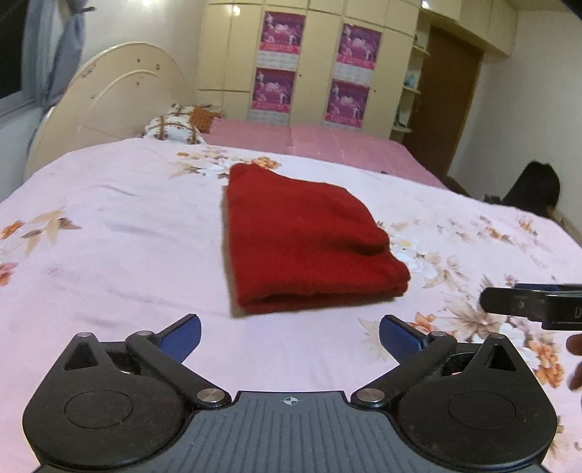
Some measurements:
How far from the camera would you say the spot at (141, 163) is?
around 51 centimeters
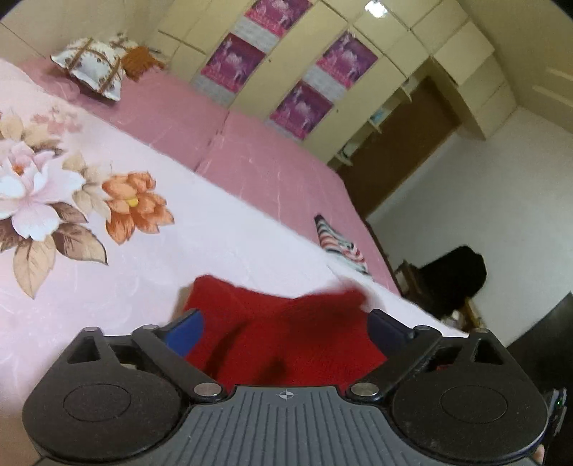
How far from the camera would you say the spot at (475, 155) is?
around 240 centimeters
